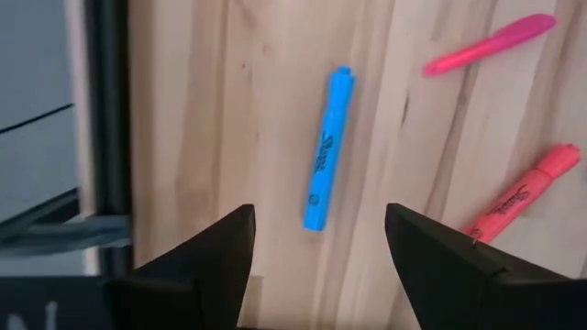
### which way does the red marker at pixel column 523, row 192 move in the image to get to the pink marker at pixel column 492, row 43, up or down?
Up

### Relative position in the image: is the blue marker at pixel column 323, row 174 right or left of the red marker at pixel column 523, row 192?
Left

### To get to the pink marker at pixel column 492, row 43, must the blue marker at pixel column 323, row 174 move right or left in the picture?
Right

